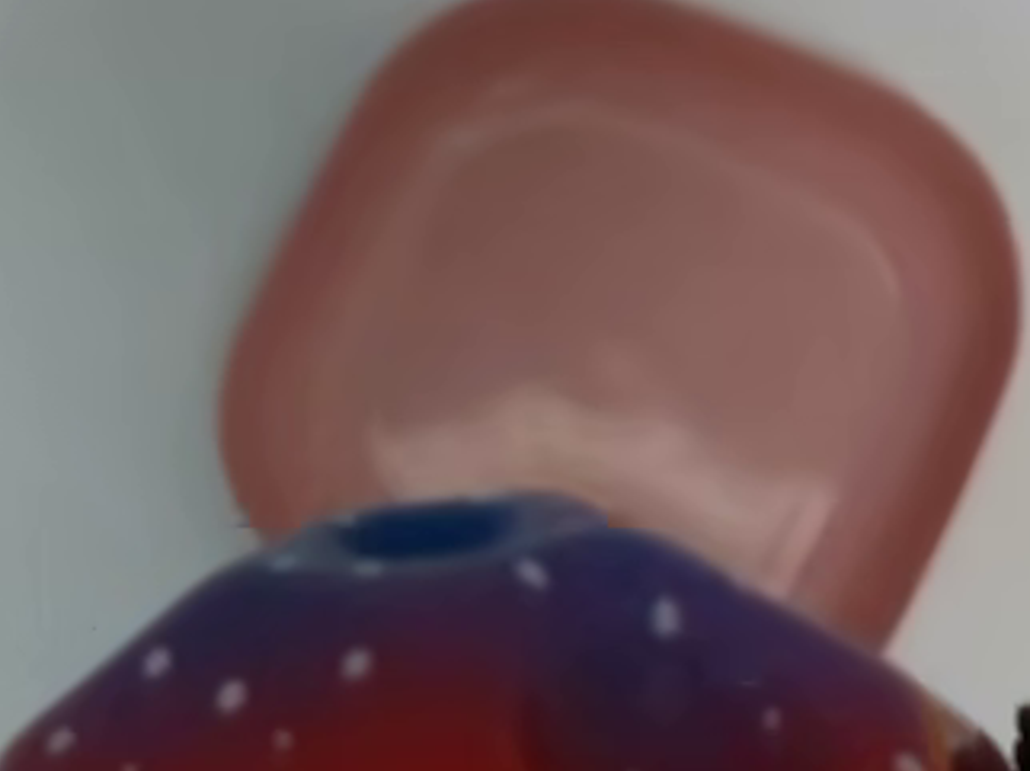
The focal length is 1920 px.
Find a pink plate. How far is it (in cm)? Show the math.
Pixel: (657, 251)
Opposite edges: (289, 229), (1013, 364)
Size in the image = √((1013 - 289)² + (364 - 229)²) = 736 px
Real size ≈ 14.0 cm
Depth = focal length × real size / size in the image = 1920 × 14.0 / 736 = 36.5 cm
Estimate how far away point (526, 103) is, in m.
0.387
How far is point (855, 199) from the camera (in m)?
0.373
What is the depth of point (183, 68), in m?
0.405
